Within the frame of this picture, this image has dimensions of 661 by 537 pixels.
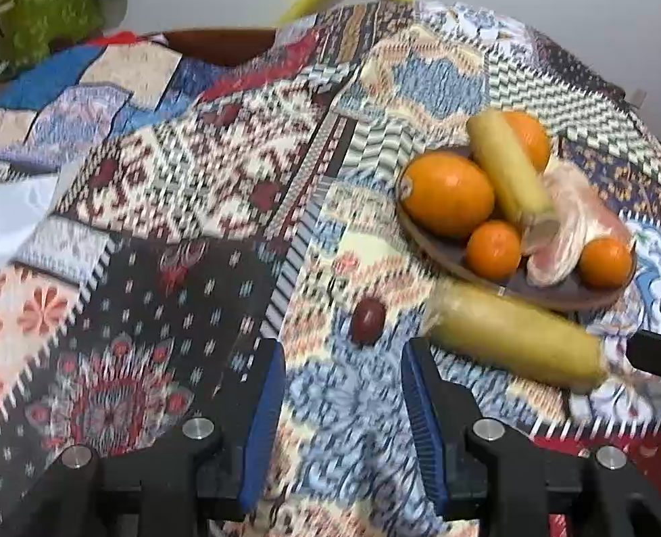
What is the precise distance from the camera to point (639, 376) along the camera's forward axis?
20.5 centimetres

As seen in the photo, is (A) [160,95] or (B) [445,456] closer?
(B) [445,456]

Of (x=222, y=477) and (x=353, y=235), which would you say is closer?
(x=222, y=477)

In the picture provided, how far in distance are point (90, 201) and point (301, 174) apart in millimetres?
165

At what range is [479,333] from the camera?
0.201 m

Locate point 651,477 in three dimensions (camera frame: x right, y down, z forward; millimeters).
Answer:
(177, 121, 159)

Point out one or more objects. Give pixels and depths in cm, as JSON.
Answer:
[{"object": "cloth", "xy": [345, 417], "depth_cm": 18.9}, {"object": "dark fruit", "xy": [368, 322], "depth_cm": 21.4}]

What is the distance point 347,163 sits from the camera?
1.022 feet

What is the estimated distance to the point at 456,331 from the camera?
20.4 centimetres

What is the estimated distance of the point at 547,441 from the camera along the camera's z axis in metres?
0.184

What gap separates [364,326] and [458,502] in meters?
0.150

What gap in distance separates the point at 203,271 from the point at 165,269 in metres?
0.039

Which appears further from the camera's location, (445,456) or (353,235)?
(353,235)

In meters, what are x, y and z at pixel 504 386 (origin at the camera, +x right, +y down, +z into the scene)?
(0.094, 0.065, 0.207)

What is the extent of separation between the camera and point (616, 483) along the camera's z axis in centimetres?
5.6

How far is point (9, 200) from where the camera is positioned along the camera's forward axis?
44.5 cm

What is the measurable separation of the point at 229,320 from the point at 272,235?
0.061 metres

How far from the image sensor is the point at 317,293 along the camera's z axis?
0.230m
